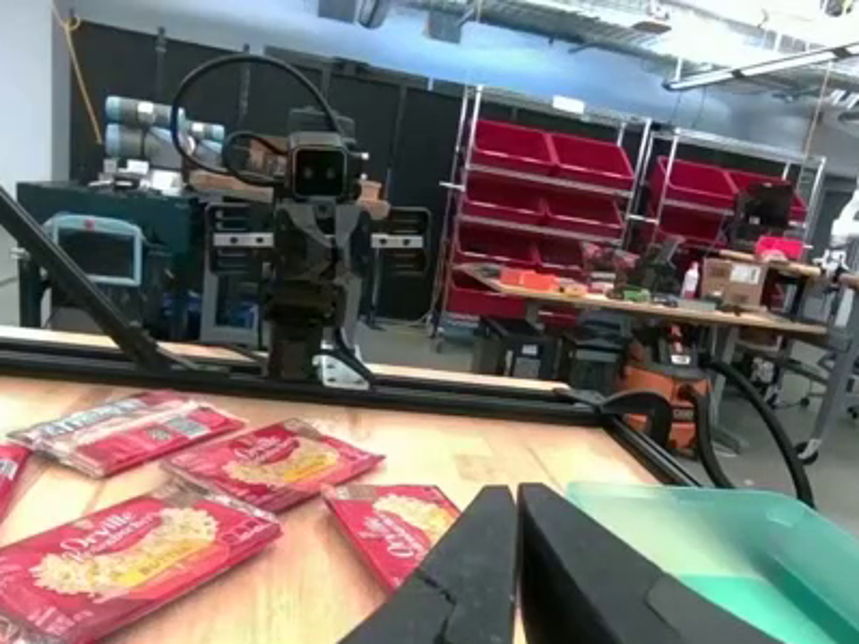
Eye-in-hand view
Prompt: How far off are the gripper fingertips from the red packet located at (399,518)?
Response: Distance is 16 in.

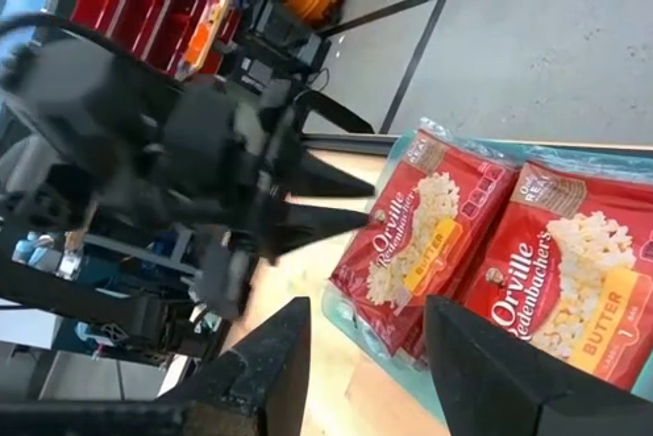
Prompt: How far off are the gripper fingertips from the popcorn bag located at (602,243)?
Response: Distance is 7 in.

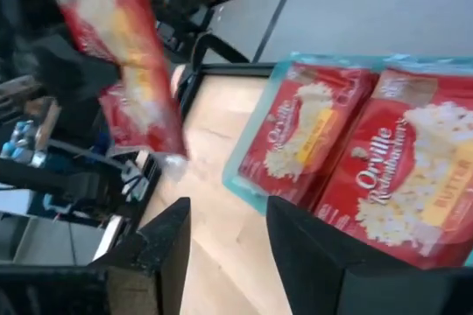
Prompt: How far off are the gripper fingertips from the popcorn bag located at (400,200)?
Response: Distance is 7 in.

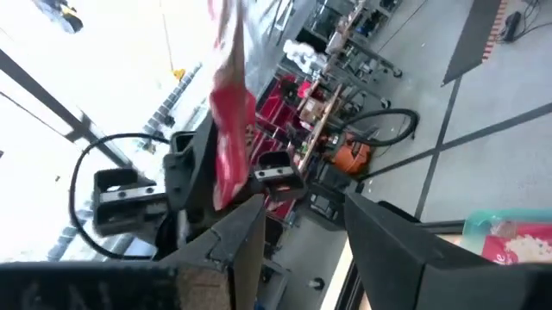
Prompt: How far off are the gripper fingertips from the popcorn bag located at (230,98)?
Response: Distance is 3 in.

